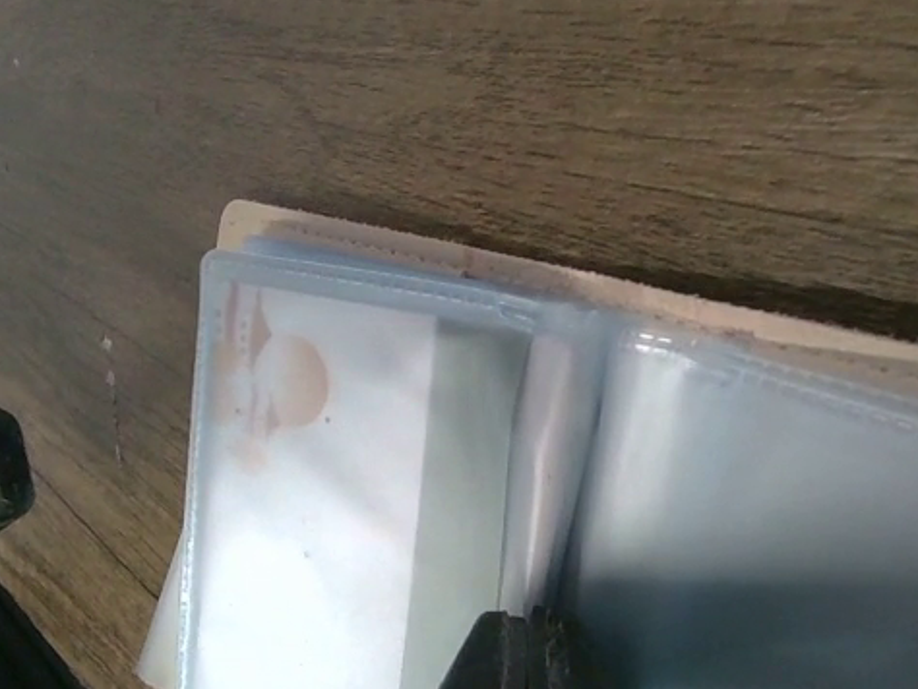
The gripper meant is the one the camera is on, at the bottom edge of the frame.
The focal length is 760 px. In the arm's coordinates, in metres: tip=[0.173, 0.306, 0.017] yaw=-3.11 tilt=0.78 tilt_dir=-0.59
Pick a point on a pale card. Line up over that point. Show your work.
Pale card: at (316, 562)
Spot straight below the gripper: (555, 646)
Error right in the image ≈ -0.031 m
Error up in the image ≈ 0.009 m
Image right, in the arm's axes = (cos(yaw), sin(yaw)) = (cos(-3.11), sin(-3.11)) = (-1.000, -0.032)
Image up, in the arm's axes = (-sin(yaw), cos(yaw)) = (0.032, -1.000)
Move = error right × image right + error up × image up = -0.031 × (-1.000, -0.032) + 0.009 × (0.032, -1.000) = (0.031, -0.008) m
Goal = tip + move = (0.173, 0.306) + (0.031, -0.008) = (0.204, 0.298) m
Distance to move = √(0.031² + (-0.008)²) = 0.032 m
Lined up already (within 0.02 m)? 0.032 ≥ 0.02, so no
